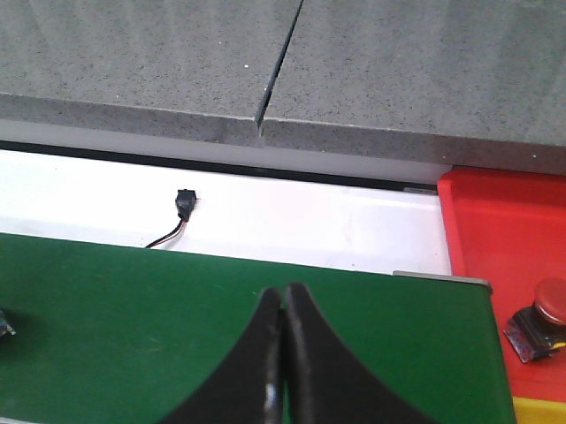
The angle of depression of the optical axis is 47°.
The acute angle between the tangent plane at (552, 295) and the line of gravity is 82°.
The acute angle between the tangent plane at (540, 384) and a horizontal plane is 44°.
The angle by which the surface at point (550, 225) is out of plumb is 87°.
